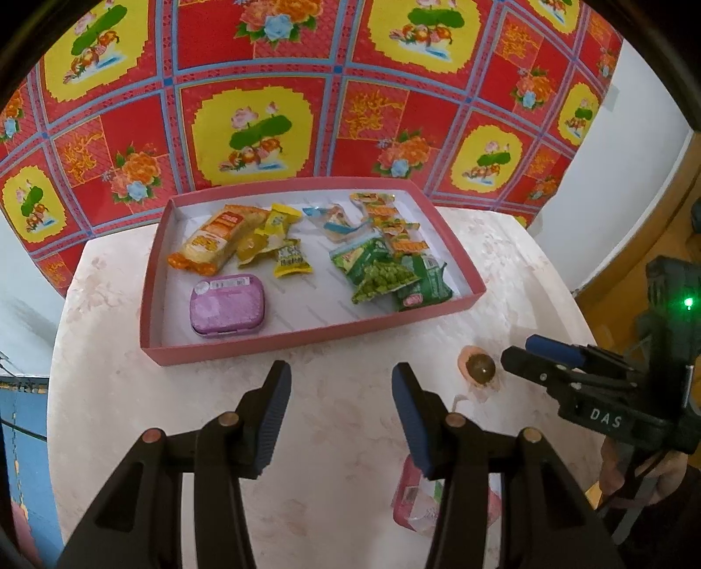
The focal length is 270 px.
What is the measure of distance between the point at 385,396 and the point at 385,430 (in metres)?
0.026

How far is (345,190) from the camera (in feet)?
0.954

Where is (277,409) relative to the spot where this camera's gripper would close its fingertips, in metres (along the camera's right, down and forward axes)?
(-0.024, 0.008, -0.036)

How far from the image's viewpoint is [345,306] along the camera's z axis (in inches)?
8.68

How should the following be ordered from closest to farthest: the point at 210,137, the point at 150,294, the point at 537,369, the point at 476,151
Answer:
the point at 537,369 → the point at 150,294 → the point at 210,137 → the point at 476,151

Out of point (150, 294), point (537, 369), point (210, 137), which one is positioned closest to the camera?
point (537, 369)

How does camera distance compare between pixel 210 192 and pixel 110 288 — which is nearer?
pixel 110 288

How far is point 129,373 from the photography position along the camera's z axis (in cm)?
15.5

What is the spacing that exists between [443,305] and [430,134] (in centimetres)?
19.6

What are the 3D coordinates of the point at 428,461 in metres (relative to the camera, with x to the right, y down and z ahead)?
(0.025, 0.046, 0.062)

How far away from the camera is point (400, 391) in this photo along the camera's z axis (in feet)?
0.329

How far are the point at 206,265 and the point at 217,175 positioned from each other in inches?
4.13

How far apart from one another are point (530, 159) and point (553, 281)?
184 millimetres

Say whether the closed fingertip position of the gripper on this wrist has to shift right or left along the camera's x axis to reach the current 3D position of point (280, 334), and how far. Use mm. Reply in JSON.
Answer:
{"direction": "left", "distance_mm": 37}

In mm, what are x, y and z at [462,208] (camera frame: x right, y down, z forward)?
(189, -138, 365)

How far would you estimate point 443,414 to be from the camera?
0.078 m

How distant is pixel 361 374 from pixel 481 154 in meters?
0.308

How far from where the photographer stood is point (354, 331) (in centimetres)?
19.8

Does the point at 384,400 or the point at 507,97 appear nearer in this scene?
the point at 384,400

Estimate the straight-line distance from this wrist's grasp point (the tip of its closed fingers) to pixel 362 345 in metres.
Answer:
0.076

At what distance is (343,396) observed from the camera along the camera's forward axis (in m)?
0.180

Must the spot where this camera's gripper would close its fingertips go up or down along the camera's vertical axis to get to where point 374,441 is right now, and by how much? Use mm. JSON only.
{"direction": "down", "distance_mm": 63}

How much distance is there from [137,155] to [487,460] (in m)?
0.319

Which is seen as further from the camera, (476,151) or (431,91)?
(476,151)

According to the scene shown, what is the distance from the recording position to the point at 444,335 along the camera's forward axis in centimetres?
22.1

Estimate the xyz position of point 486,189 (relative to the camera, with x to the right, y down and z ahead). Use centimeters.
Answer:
(21.8, -16.2, 33.3)

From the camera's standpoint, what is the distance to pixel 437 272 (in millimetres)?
206
